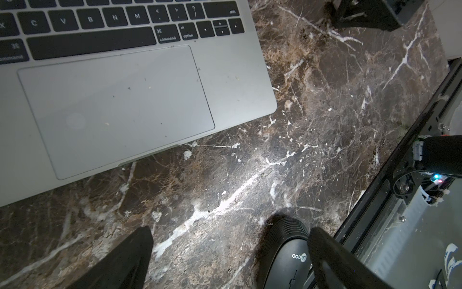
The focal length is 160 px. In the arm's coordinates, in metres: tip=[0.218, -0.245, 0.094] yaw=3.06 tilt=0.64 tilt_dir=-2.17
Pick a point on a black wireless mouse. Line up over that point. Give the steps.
Black wireless mouse: pixel (284, 261)
Going straight down, the gripper lands at: (202, 200)
Error right in the picture ≈ 0.085 m
Error up in the picture ≈ -0.063 m
Picture right, in the arm's axes = (cos(yaw), sin(yaw)) = (cos(3.06), sin(3.06)) = (-0.997, 0.082)
Picture up, in the arm's axes = (-sin(yaw), cos(yaw)) = (-0.082, -0.997)
Move = error right · picture right + error up · picture up = 0.085 · (-0.997, 0.082) + (-0.063) · (-0.082, -0.997) = (-0.080, 0.070) m
New position = tip + move = (0.218, -0.245) + (-0.080, 0.070) = (0.138, -0.175) m
Length of the move = √((-0.080)² + 0.070²) = 0.106 m
Lined up to begin with (within 0.02 m)? 0.106 ≥ 0.02, so no
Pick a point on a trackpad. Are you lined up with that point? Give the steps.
Trackpad: pixel (113, 107)
Going straight down, the gripper lands at: (202, 200)
Error right in the picture ≈ -0.082 m
Error up in the picture ≈ 0.085 m
Picture right, in the arm's axes = (cos(yaw), sin(yaw)) = (cos(3.06), sin(3.06)) = (-0.997, 0.082)
Picture up, in the arm's axes = (-sin(yaw), cos(yaw)) = (-0.082, -0.997)
Move = error right · picture right + error up · picture up = -0.082 · (-0.997, 0.082) + 0.085 · (-0.082, -0.997) = (0.075, -0.091) m
New position = tip + move = (0.218, -0.245) + (0.075, -0.091) = (0.293, -0.336) m
Length of the move = √(0.075² + (-0.091)²) = 0.118 m
Lined up (within 0.02 m)? 0.118 ≥ 0.02, so no
